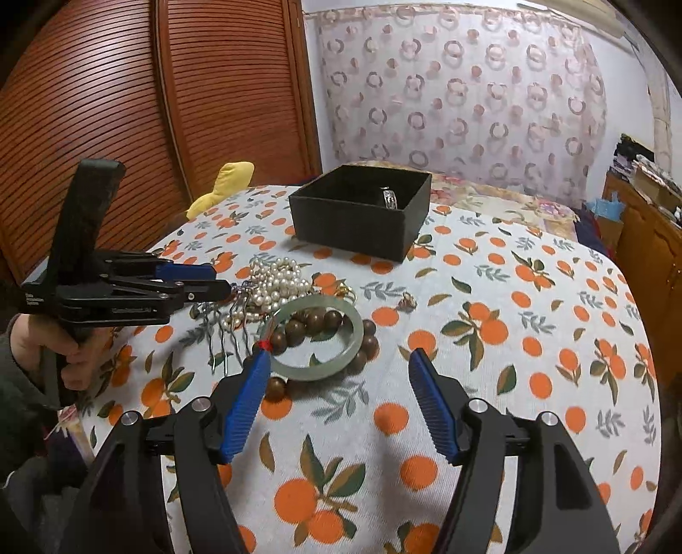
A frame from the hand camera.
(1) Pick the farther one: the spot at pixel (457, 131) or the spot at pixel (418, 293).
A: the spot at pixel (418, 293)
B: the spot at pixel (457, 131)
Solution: B: the spot at pixel (457, 131)
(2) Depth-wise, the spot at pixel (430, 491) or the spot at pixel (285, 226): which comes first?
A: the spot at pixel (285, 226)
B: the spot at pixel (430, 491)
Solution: B: the spot at pixel (430, 491)
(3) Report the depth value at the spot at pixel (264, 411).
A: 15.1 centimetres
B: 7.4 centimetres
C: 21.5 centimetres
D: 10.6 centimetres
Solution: A: 15.1 centimetres
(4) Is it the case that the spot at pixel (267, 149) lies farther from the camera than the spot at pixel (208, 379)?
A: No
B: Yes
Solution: B: Yes
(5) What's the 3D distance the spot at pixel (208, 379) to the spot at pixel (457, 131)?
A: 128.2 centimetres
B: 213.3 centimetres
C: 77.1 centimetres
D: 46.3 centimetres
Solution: B: 213.3 centimetres
